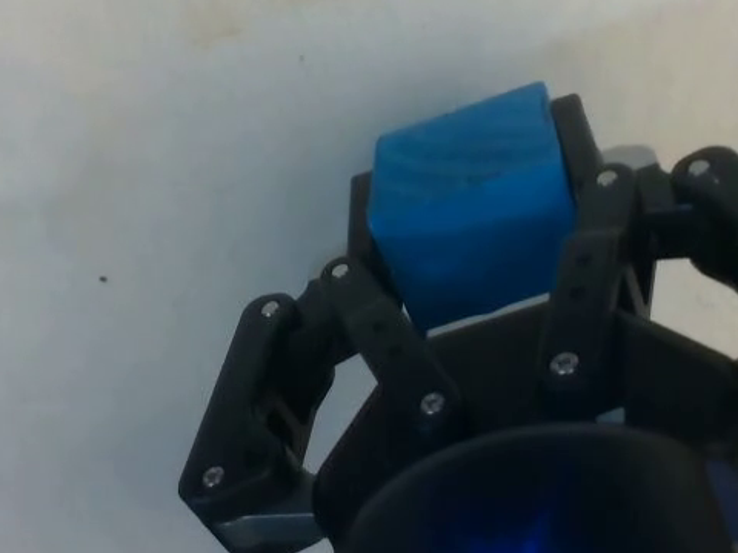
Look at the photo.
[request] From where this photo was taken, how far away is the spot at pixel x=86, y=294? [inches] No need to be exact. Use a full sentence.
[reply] Seen from the camera, the spot at pixel x=86, y=294 lies at a depth of 15 inches.
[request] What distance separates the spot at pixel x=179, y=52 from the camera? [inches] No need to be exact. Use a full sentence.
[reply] The range from the camera to the spot at pixel x=179, y=52 is 12 inches.
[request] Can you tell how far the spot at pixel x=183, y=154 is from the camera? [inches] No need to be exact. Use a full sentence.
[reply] In this image, the depth of the spot at pixel x=183, y=154 is roughly 13 inches.
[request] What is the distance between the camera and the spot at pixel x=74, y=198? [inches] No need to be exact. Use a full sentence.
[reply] The spot at pixel x=74, y=198 lies at roughly 14 inches from the camera.
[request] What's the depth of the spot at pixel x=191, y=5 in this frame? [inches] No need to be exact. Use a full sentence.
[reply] The camera's distance to the spot at pixel x=191, y=5 comes out to 12 inches.
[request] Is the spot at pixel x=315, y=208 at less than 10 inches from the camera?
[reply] No
